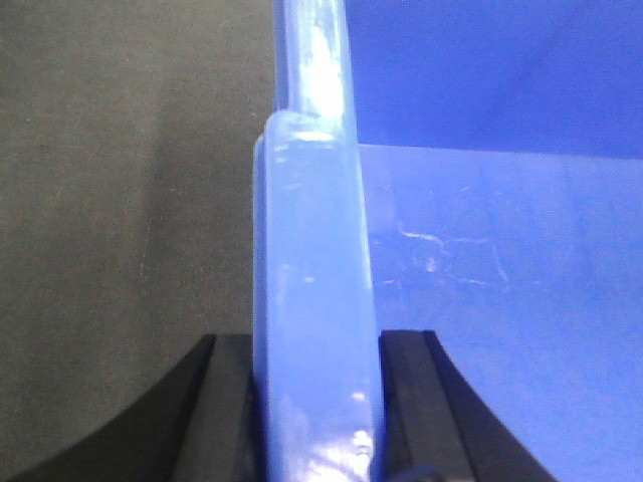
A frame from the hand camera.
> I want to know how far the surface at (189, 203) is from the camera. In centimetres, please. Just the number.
51.0
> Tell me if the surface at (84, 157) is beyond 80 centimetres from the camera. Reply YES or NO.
NO
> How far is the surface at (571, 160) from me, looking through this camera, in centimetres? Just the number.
33.7
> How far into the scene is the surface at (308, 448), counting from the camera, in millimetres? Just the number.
84
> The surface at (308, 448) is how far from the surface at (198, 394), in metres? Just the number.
0.021
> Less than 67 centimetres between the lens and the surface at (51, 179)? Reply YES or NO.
YES
